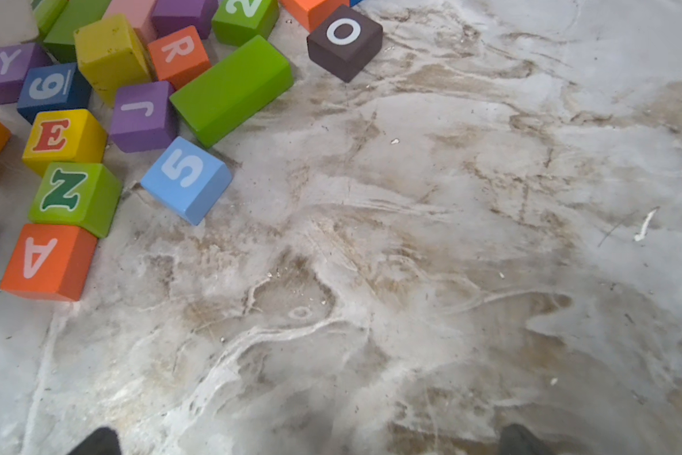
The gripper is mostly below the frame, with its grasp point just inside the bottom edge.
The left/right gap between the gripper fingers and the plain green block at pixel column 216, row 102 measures 4.9 cm left.
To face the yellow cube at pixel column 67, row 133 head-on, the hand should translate 12.2 cm left and 4.0 cm up.
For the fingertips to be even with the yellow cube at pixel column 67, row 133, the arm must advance 12.8 cm.
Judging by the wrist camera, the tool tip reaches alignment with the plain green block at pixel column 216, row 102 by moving up.
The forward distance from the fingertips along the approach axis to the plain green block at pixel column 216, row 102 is 13.8 cm.
